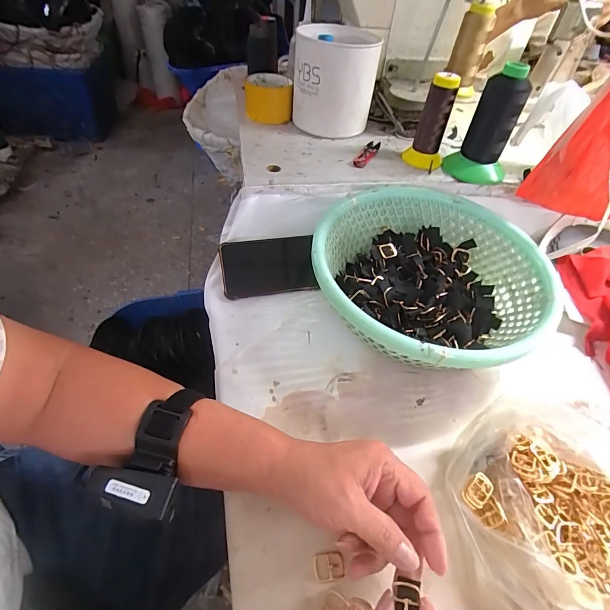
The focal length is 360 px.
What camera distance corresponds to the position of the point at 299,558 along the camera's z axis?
11.24 inches

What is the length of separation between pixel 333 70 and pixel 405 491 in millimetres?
515

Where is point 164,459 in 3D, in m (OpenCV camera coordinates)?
(-0.110, 0.121, 0.284)

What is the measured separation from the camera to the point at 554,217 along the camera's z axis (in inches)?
20.91

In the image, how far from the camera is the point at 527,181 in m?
0.48

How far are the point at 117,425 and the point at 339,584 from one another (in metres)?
0.21

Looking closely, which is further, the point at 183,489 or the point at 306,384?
the point at 183,489

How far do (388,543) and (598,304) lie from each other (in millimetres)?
432

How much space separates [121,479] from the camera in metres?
0.27

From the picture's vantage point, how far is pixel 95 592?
1.117 feet

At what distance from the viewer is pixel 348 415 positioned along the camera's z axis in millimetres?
365

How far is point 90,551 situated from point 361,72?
0.66 meters

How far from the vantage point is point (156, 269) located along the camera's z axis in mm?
1534

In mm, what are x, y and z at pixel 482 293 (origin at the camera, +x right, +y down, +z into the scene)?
(213, -14, 433)

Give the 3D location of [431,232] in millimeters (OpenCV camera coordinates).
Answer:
(166, -95, 473)

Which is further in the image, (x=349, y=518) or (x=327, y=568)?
(x=327, y=568)

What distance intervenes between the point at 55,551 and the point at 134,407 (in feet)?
0.60

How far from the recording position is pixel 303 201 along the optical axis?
0.48 metres

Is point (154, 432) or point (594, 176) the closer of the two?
point (154, 432)

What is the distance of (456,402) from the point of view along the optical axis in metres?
0.38

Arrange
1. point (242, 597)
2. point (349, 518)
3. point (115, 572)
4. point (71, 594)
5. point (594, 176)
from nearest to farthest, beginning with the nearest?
point (349, 518) < point (242, 597) < point (71, 594) < point (115, 572) < point (594, 176)

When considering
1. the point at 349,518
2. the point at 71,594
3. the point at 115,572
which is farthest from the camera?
the point at 115,572

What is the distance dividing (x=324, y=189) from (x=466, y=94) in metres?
0.31
